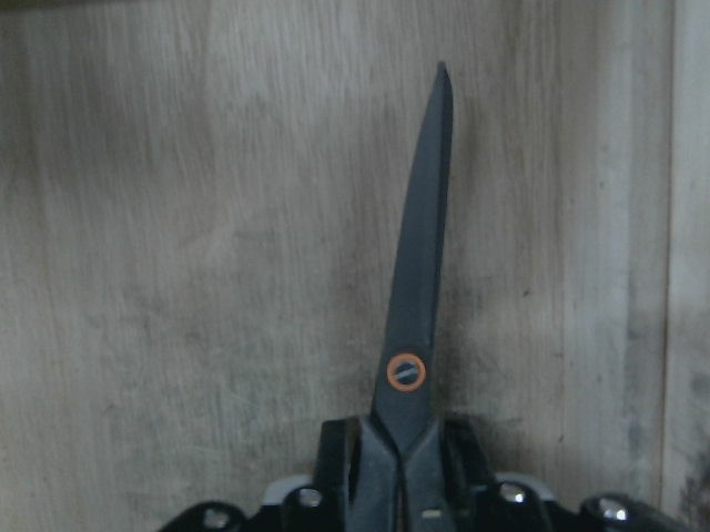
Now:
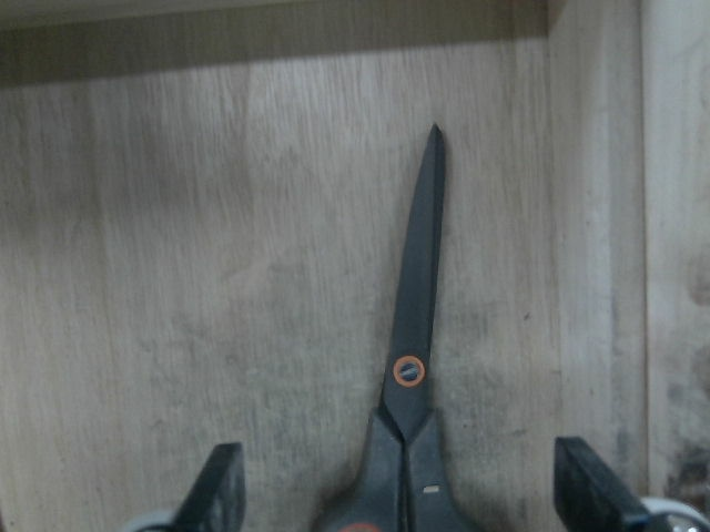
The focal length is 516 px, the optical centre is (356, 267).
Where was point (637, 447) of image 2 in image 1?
[650, 443]
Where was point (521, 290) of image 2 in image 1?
[521, 263]
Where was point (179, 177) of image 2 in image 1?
[128, 128]
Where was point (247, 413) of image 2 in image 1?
[211, 398]
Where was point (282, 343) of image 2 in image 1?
[249, 320]
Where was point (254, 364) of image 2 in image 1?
[218, 343]
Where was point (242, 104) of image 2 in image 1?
[201, 42]
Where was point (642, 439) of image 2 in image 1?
[656, 434]
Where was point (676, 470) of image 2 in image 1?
[697, 472]
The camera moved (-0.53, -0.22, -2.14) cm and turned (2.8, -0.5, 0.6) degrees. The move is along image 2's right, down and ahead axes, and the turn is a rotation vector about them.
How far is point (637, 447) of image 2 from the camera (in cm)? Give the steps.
In image 1: (650, 443)
Lens distortion: small
Without the rotation = (650, 443) rotated by (-2.8, 0.5, -0.6) degrees = (663, 469)
Shift in x = 663 - 637 = 26 px
Pixels from centre = 663 - 356 = 307 px
Depth = (focal length * move right - pixels from centre * move ahead) / shift = (516 * (-0.53) - 307 * (-2.14)) / 26 = (-273.48 - (-656.98)) / 26 = 383.5 / 26 = 14.8 cm
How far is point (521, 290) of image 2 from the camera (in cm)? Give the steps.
In image 1: (521, 263)
Lens distortion: small
Without the rotation = (521, 263) rotated by (-2.8, 0.5, -0.6) degrees = (526, 286)
Shift in x = 526 - 521 = 5 px, too small to triangulate
Depth ~ 17.7 cm
